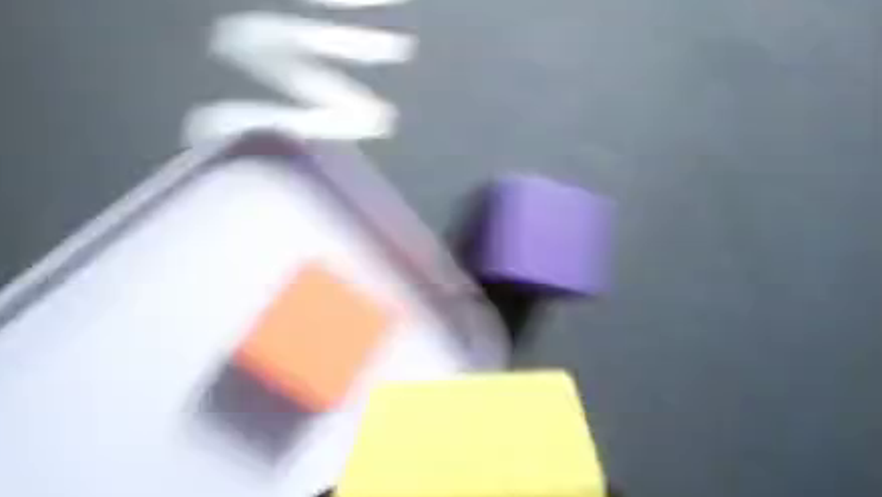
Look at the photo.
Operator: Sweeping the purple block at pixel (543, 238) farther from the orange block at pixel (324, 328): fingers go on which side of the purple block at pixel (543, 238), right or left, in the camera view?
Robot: left
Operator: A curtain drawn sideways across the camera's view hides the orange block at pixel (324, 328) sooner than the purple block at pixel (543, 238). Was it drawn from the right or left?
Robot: left
